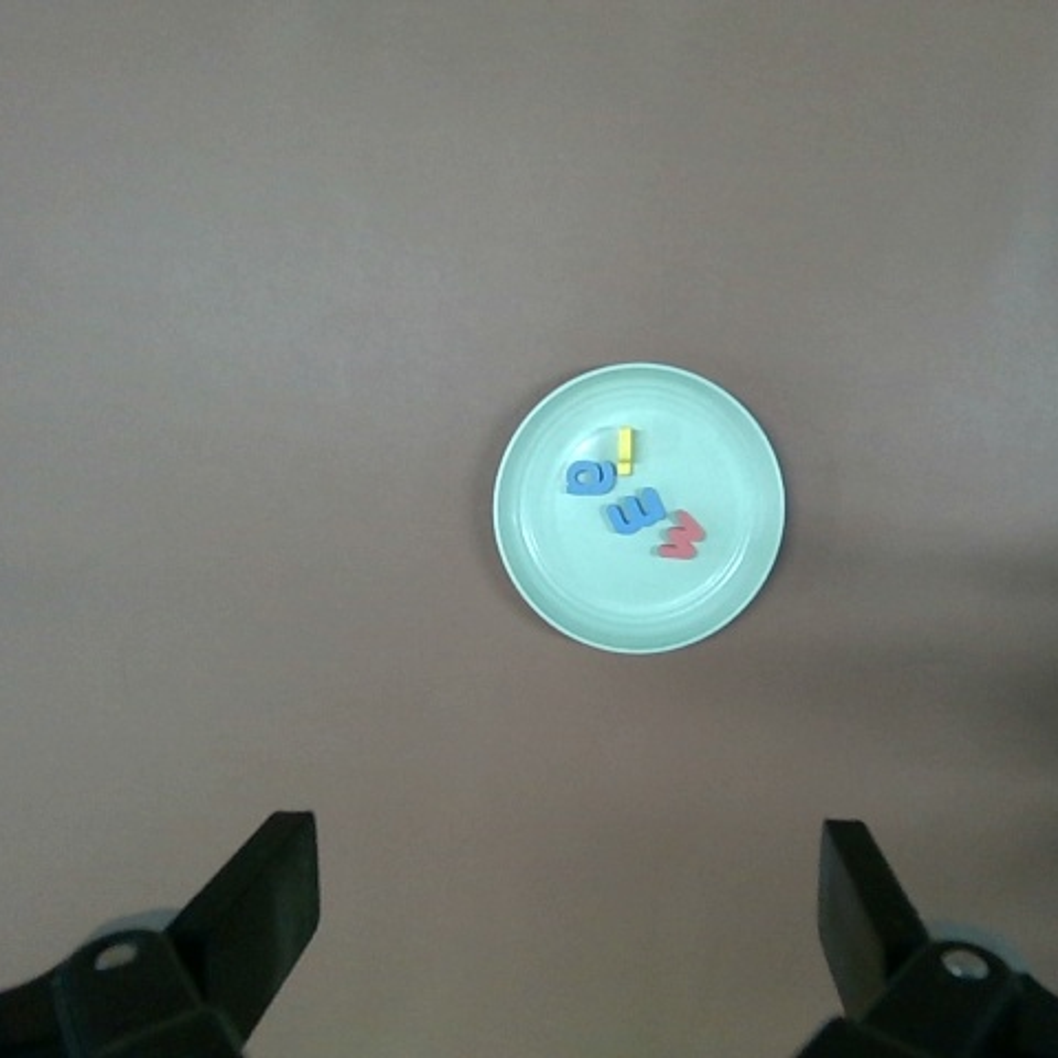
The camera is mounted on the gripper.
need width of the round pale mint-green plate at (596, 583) Close to 19.9 centimetres.
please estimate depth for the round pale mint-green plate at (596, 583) I'd say 61.2 centimetres.
